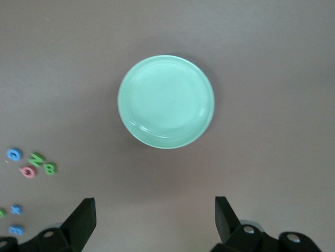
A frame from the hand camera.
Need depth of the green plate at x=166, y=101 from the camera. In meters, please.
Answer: Relative to the camera, the green plate at x=166, y=101 sits at a depth of 0.441 m.
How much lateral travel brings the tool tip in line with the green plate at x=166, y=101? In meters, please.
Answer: Measured left/right from the fingertips, the green plate at x=166, y=101 sits 0.008 m right.
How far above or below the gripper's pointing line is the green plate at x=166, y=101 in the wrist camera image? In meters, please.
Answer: Seen from the wrist camera, the green plate at x=166, y=101 sits off the gripper axis vertically, at 0.082 m up.
